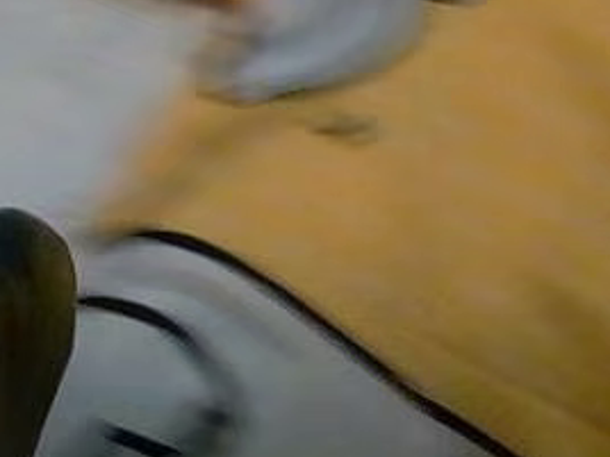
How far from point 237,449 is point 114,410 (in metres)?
0.04

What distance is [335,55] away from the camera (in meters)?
0.39

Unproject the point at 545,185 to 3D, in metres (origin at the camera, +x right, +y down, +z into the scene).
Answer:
(0.091, -0.017, 0.355)

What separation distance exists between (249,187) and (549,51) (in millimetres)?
140

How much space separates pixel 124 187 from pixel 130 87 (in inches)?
2.74

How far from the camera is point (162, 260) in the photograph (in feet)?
1.09

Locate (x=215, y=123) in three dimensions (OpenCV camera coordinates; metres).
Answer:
(-0.036, -0.042, 0.367)

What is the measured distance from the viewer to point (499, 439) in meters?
0.34

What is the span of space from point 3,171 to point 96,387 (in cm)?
10.4

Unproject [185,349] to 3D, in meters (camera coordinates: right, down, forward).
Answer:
(-0.042, 0.042, 0.323)

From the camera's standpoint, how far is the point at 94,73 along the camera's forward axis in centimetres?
42.2

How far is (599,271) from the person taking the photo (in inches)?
13.49

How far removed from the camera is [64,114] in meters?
0.40

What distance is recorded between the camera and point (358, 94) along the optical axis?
1.245ft

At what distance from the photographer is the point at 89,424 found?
321mm

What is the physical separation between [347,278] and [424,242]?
0.03 meters

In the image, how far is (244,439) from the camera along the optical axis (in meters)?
0.33

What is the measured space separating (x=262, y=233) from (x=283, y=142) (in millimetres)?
43
